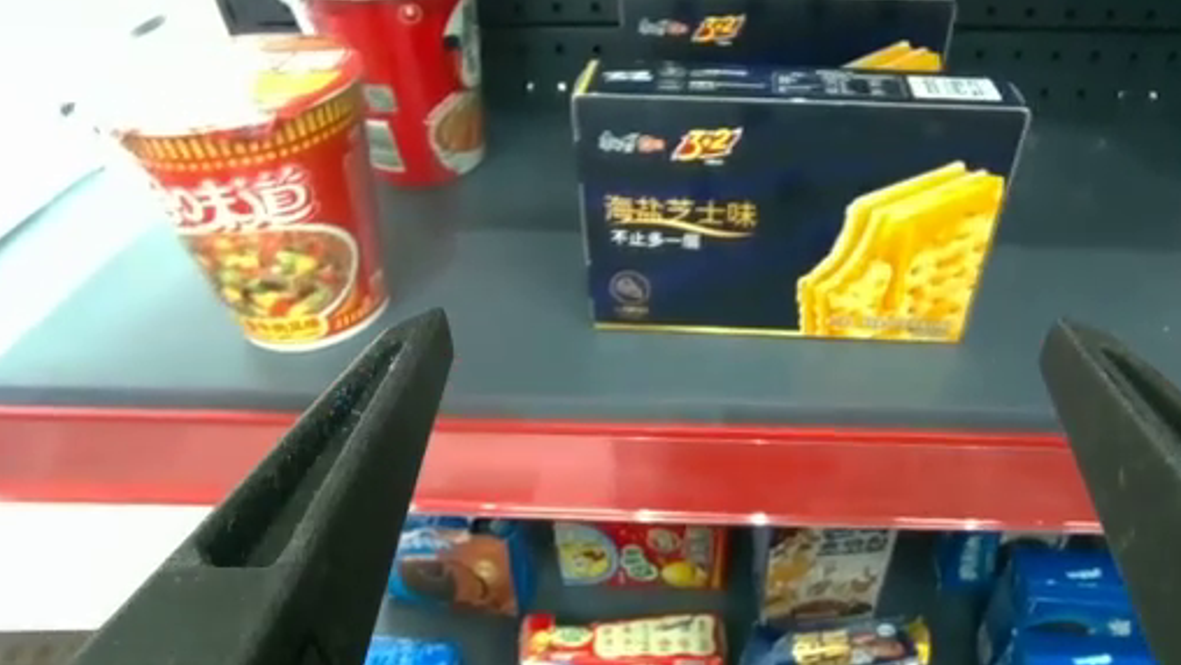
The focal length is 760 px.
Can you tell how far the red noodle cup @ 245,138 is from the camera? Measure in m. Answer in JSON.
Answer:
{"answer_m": 0.234}
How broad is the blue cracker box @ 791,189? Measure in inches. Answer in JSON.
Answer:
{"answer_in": 3.7}
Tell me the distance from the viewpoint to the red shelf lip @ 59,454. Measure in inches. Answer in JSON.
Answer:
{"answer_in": 11.0}
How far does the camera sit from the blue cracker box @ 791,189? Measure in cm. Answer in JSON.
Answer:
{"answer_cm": 25.9}
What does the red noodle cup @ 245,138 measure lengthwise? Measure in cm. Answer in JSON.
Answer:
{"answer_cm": 11.6}
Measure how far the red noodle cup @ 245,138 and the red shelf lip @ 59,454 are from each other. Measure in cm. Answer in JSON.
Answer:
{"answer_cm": 15.0}
